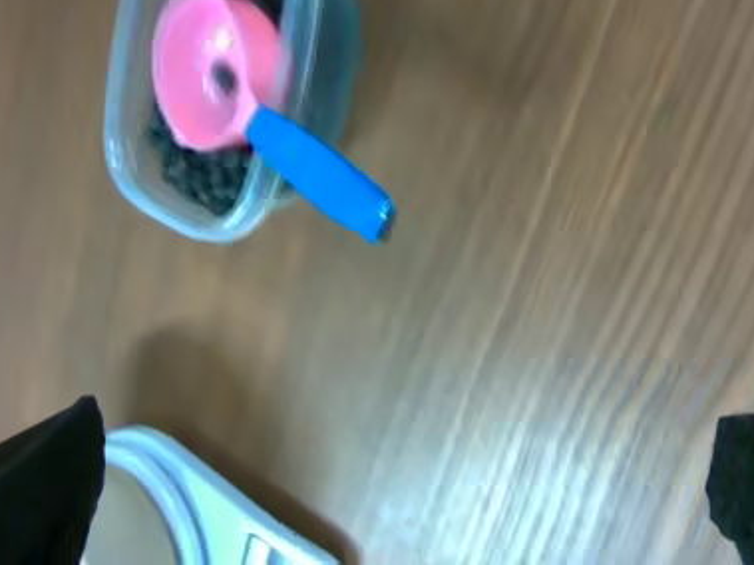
**Vertically, in the tool's frame, how far is it from the tool tip's line to the pink scoop? Use meters.**
0.015 m up

**distance camera the pink scoop
Use meters.**
about 0.308 m

**With respect to the gripper, is the pink scoop located on the left or on the right?**
left

